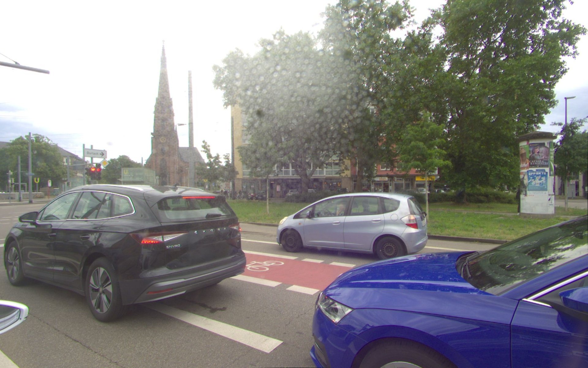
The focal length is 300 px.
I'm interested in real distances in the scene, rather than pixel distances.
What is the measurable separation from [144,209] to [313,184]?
48.1 metres

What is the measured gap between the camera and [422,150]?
511 inches

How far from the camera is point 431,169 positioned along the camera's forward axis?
1364cm

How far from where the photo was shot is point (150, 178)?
130ft

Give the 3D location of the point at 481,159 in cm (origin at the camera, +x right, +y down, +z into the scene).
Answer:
(1489, -230, 2389)

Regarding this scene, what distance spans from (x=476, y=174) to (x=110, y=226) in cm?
2786

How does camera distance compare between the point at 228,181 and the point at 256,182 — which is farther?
the point at 256,182

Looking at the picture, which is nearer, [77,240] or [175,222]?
[175,222]

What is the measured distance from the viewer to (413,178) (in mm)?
51409

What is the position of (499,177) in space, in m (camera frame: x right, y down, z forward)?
(15.36, -0.90, 22.45)

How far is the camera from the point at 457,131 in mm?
25673

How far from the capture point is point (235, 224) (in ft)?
14.2

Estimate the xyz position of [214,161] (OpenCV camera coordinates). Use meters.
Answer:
(-7.64, -2.60, 28.70)

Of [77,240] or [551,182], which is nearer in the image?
[77,240]

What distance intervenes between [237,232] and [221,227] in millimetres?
380

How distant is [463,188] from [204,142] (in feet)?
75.3

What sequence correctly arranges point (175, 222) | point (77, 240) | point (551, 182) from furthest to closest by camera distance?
point (551, 182) → point (77, 240) → point (175, 222)

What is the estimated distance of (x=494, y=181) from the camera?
22476 mm

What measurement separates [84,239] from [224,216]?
67.3 inches

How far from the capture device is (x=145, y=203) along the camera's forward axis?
3.55m

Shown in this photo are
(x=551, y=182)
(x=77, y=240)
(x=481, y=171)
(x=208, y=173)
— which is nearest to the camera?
(x=77, y=240)

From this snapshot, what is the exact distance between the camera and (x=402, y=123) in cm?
2473

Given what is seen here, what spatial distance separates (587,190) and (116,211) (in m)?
68.5
